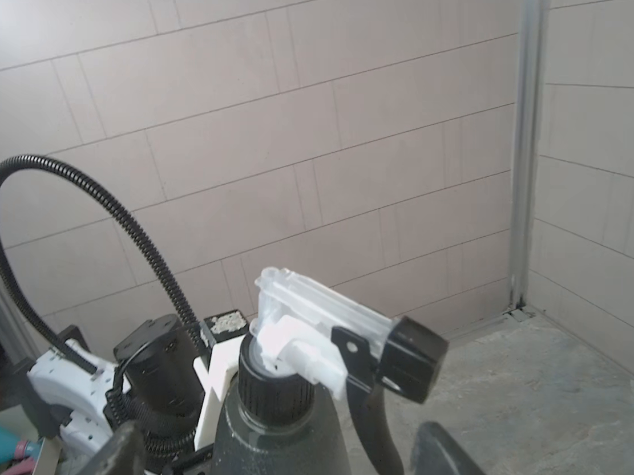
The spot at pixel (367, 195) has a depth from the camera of 76.8 cm.
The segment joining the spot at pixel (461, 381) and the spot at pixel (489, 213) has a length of 33.6 cm.
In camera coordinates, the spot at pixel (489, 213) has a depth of 87.8 cm.
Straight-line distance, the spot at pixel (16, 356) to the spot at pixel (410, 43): 86.3 cm.
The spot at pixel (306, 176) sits 71.3 cm from the camera.
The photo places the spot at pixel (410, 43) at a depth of 68.4 cm.
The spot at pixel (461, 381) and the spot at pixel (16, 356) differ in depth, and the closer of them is the spot at pixel (16, 356).
